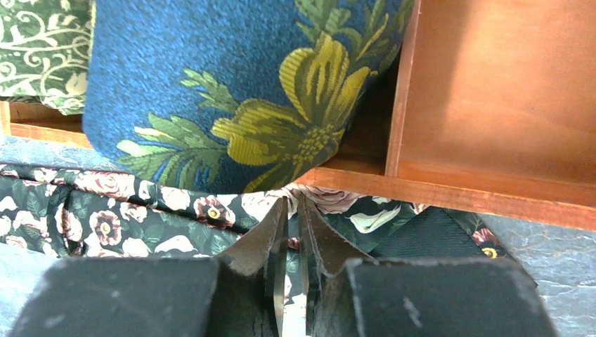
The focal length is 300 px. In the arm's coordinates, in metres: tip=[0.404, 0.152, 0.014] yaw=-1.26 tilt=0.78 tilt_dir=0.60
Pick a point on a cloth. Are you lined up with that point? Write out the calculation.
Cloth: at (230, 80)
Spot straight below the gripper: (293, 203)
Gap right in the image ≈ 0.016 m (measured in the arm's xy plane; from this camera angle, the point appears left of the landing spot)
Gap up in the image ≈ 0.046 m
Image right, in the arm's axes = (cos(yaw), sin(yaw)) = (cos(-1.26), sin(-1.26)) = (0.306, -0.952)
Image up, in the arm's axes = (-sin(yaw), cos(yaw)) = (0.952, 0.306)
Move = gap right * image right + gap up * image up = 0.016 * (0.306, -0.952) + 0.046 * (0.952, 0.306) = (0.049, -0.001) m
New position = tip + move = (0.404, 0.152) + (0.049, -0.001) = (0.453, 0.151) m
Distance to move = sqrt(0.049^2 + (-0.001)^2) = 0.049 m
Lined up (within 0.02 m)? 0.049 >= 0.02, so no
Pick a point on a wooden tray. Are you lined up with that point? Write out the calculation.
Wooden tray: at (478, 144)
Spot straight below the gripper: (293, 203)
Gap right in the image ≈ 0.080 m
Gap up in the image ≈ 0.031 m
Image right, in the arm's axes = (cos(yaw), sin(yaw)) = (cos(-1.26), sin(-1.26)) = (0.306, -0.952)
Image up, in the arm's axes = (-sin(yaw), cos(yaw)) = (0.952, 0.306)
Move = gap right * image right + gap up * image up = 0.080 * (0.306, -0.952) + 0.031 * (0.952, 0.306) = (0.054, -0.067) m
New position = tip + move = (0.404, 0.152) + (0.054, -0.067) = (0.458, 0.085) m
Distance to move = sqrt(0.054^2 + (-0.067)^2) = 0.086 m
Lined up (within 0.02 m)? 0.086 >= 0.02, so no
